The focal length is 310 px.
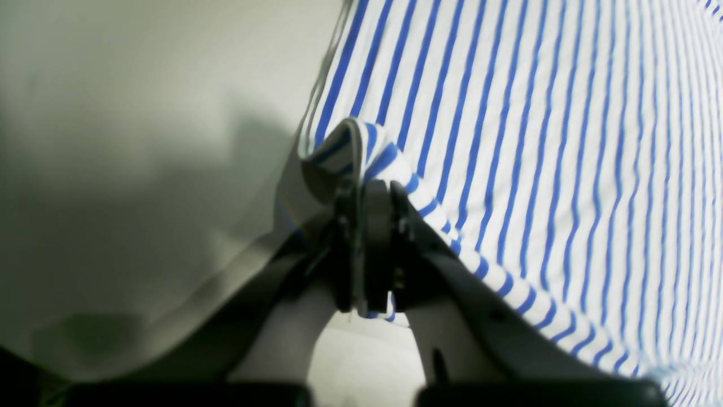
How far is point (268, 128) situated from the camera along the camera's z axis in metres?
0.18

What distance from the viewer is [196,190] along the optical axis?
0.541 feet

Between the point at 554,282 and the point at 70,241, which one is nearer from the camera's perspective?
the point at 70,241

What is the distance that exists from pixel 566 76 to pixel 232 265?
0.28m

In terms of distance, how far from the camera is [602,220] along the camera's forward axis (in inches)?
9.53

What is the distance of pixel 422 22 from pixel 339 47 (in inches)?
2.63

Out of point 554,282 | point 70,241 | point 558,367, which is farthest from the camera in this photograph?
point 554,282

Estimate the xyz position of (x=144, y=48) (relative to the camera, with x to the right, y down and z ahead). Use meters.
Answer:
(-0.123, -0.088, 0.168)

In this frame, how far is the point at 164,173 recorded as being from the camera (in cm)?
16.2

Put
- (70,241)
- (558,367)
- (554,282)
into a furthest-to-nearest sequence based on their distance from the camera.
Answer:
(554,282)
(70,241)
(558,367)

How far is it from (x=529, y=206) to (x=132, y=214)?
249 mm

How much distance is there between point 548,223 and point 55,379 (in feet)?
0.99

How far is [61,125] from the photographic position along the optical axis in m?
0.15

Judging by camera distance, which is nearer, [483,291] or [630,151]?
[483,291]

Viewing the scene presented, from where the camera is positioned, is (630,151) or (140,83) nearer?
(140,83)

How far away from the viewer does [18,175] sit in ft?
0.48

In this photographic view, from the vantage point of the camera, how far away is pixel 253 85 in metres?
0.18

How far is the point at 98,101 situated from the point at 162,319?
11.9 centimetres

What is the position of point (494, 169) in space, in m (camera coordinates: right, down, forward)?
(0.090, -0.026, 0.218)

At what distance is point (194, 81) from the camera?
0.17 m

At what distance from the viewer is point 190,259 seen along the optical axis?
160mm

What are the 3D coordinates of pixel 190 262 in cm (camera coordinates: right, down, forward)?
(-9.2, 2.9, 15.9)

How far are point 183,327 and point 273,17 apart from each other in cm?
18.4
